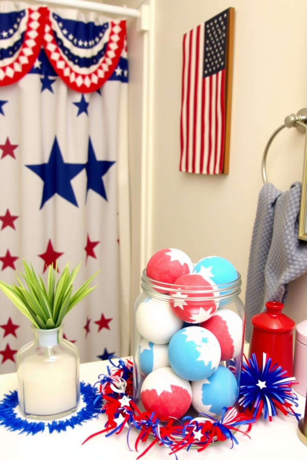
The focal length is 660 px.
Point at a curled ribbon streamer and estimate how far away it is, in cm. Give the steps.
Position in the image: (157, 426)
Endpoints: (101, 398), (237, 441)
Apparent size = √((237 − 101)² + (441 − 398)²) = 143 px
Actual size ≈ 21.9 cm
Distance = focal length × actual size ÷ apparent size = 660 × 21.9 ÷ 143 = 101.1 cm
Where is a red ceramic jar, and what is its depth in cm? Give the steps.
Position in the image: (273, 336)
Endpoints: (267, 302), (290, 376)
Apparent size = √((290 − 267)² + (376 − 302)²) = 77 px
Actual size ≈ 13.7 cm
Distance = focal length × actual size ÷ apparent size = 660 × 13.7 ÷ 77 = 117.4 cm
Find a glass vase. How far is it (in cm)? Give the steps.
Position in the image: (178, 351)
Endpoints: (180, 417), (193, 286)
Apparent size = √((193 − 180)² + (417 − 286)²) = 132 px
Actual size ≈ 20.5 cm
Distance = focal length × actual size ÷ apparent size = 660 × 20.5 ÷ 132 = 102.5 cm
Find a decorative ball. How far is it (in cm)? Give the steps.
Position in the image: (166, 393)
Endpoints: (145, 378), (187, 409)
Apparent size = √((187 − 145)² + (409 − 378)²) = 52 px
Actual size ≈ 8.0 cm
Distance = focal length × actual size ÷ apparent size = 660 × 8.0 ÷ 52 = 101.5 cm
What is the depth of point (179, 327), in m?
1.031
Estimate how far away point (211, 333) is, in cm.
100.9
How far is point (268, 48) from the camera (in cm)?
141.6
